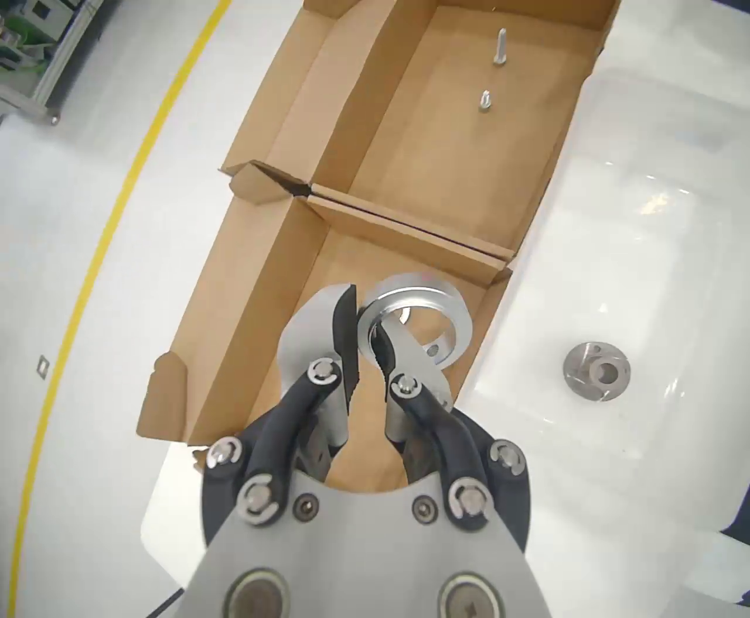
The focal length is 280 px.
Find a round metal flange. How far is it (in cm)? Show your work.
Location: (595, 370)
Endpoints: (596, 342), (596, 401)
Span in the image = 401 - 342 = 59 px
Actual span: about 5.5 cm
Distance = focal length * actual span / span in the image = 280 * 5.5 / 59 = 26.1 cm
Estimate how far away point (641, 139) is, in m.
0.26
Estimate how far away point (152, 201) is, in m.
1.39
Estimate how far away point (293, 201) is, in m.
0.30
